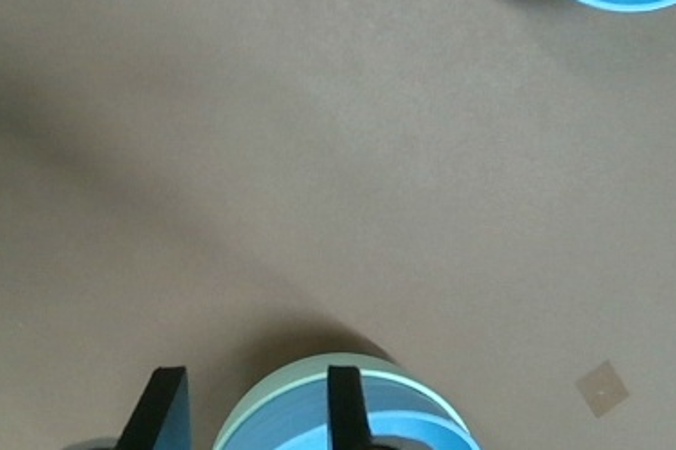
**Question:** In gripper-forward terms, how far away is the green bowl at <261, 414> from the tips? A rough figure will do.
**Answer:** 5 in

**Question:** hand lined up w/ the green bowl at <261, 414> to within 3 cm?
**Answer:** No

